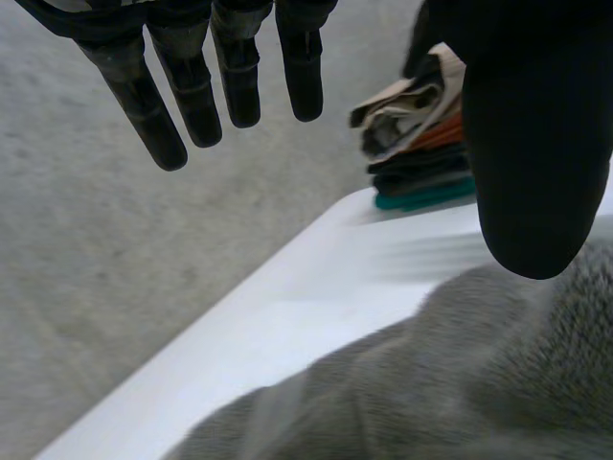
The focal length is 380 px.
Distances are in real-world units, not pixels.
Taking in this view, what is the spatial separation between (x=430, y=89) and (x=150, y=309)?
521mm

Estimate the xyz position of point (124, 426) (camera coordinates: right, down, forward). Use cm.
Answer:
(-21.3, 22.6, 43.5)

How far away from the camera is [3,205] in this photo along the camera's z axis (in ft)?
1.650

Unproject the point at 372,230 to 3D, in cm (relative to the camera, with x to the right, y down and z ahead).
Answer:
(10.2, -0.4, 59.7)

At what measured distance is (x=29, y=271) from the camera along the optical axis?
0.512 meters

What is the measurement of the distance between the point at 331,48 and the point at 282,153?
0.365 metres

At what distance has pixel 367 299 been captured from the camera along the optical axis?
0.410m

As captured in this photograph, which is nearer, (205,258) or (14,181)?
(14,181)

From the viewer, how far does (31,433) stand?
1.608ft

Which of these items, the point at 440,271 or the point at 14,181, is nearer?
the point at 440,271

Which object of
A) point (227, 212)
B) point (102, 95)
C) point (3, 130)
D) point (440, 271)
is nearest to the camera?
point (440, 271)

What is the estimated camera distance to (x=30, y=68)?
54.4cm

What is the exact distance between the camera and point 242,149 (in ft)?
2.502

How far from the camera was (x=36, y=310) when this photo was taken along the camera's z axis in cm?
51.1

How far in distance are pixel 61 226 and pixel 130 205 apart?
0.103m

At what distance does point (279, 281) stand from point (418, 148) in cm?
29.5

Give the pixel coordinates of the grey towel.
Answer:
(460,383)

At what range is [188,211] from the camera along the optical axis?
2.202 feet
